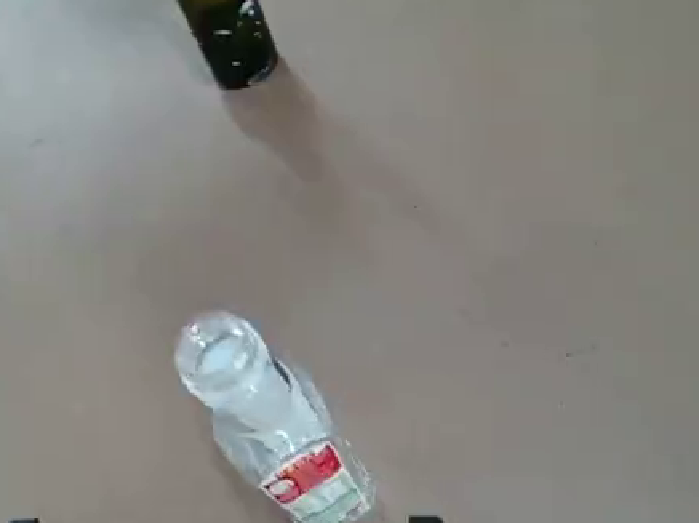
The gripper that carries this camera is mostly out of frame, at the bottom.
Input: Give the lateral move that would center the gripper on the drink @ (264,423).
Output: 7 mm to the right
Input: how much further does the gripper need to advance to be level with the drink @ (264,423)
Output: 139 mm
